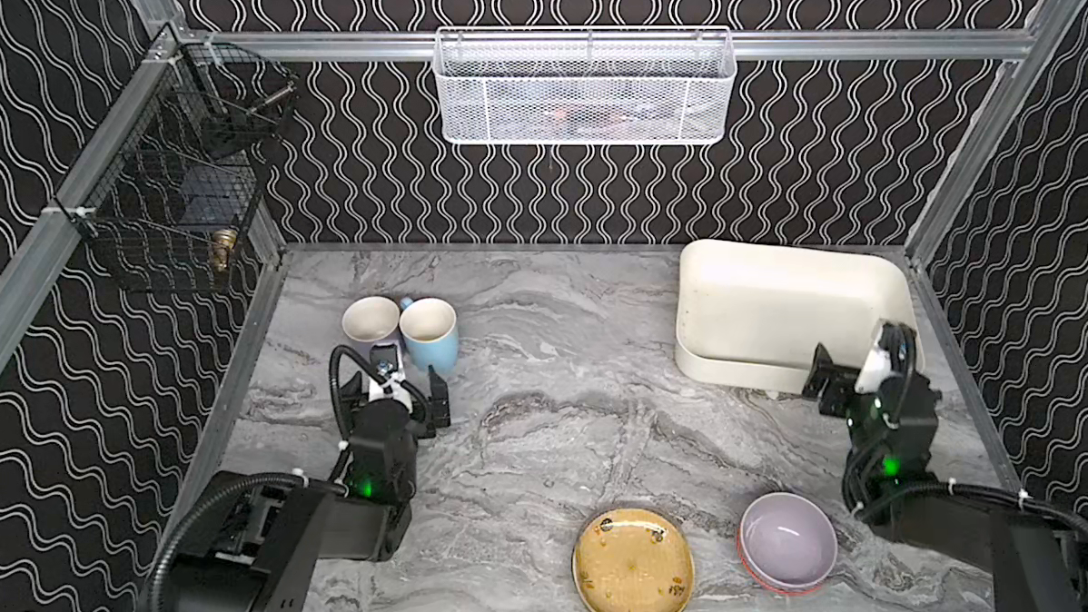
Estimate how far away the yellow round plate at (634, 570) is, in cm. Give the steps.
True size ≈ 15.2 cm
Endpoints: (582, 602), (685, 537)
Size in pixels = sqrt((685 - 582)^2 + (602 - 537)^2) = 122 px
Focal length ≈ 680 px
Depth = focal length * true size / size in pixels = 680 * 15.2 / 122 = 84.7 cm
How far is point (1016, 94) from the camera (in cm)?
99.0
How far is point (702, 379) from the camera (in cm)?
103.5
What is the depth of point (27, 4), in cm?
69.6
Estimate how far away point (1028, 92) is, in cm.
98.0
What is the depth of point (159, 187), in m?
0.935
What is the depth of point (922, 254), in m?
1.242
